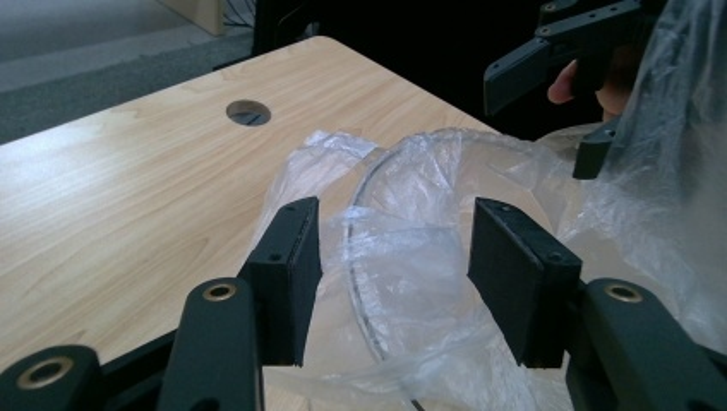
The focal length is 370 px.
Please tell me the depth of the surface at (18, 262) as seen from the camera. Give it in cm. 24.7
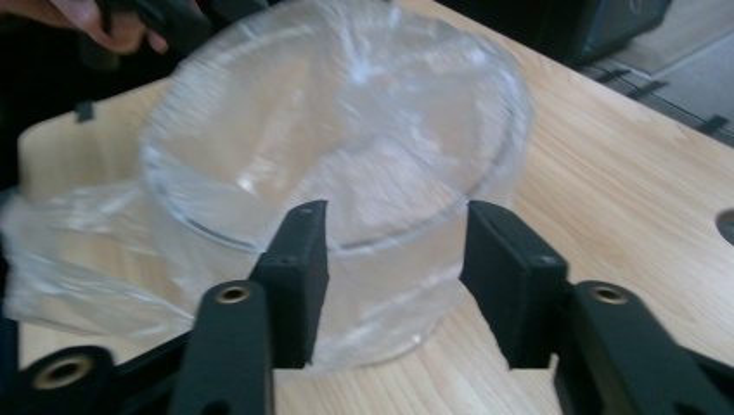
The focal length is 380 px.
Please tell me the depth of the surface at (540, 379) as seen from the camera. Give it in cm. 23.7
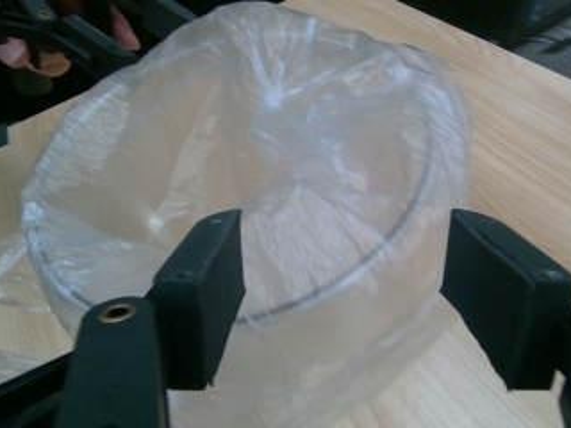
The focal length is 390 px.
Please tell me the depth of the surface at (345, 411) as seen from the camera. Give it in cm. 23.5
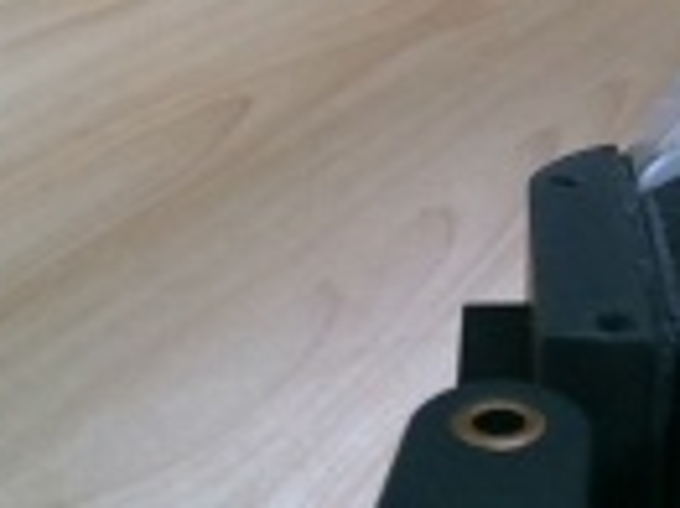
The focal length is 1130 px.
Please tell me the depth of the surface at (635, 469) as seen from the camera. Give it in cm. 8.0
